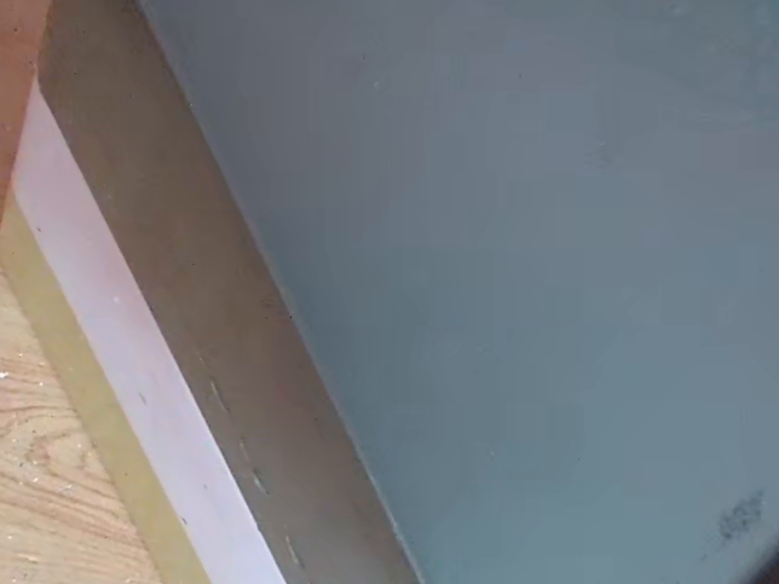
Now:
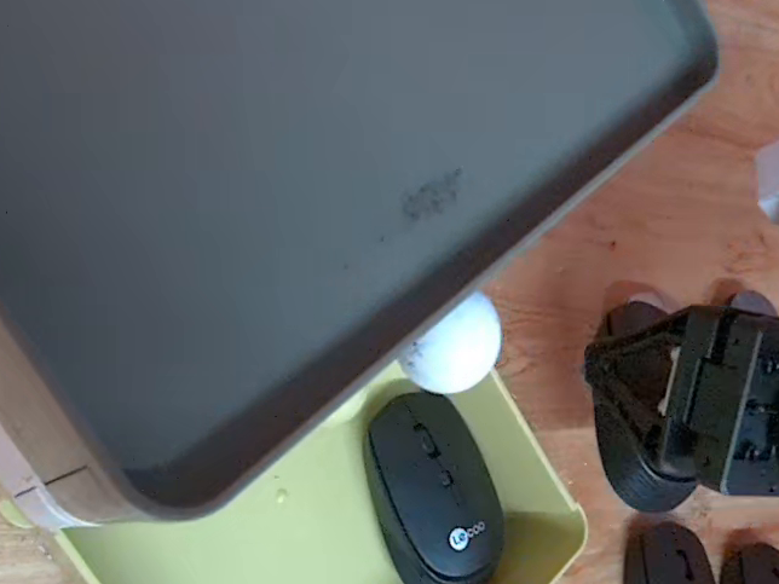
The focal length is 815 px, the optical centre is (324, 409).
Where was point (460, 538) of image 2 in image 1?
out of view
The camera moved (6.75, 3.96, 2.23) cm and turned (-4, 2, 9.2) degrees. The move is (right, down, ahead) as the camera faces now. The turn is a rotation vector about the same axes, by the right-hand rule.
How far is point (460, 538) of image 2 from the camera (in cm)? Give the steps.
In image 1: out of view, so can't triangulate
Depth: about 39.0 cm
